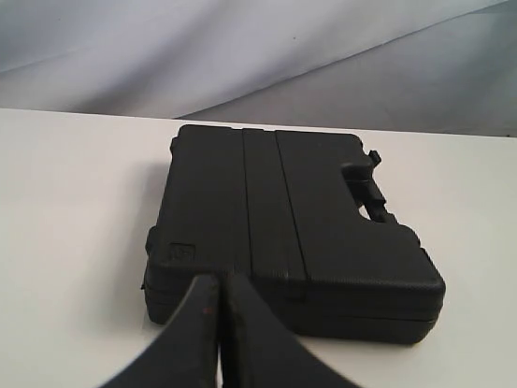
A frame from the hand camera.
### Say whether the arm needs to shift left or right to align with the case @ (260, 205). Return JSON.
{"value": "right"}

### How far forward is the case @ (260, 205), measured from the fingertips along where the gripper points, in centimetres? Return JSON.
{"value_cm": 26}

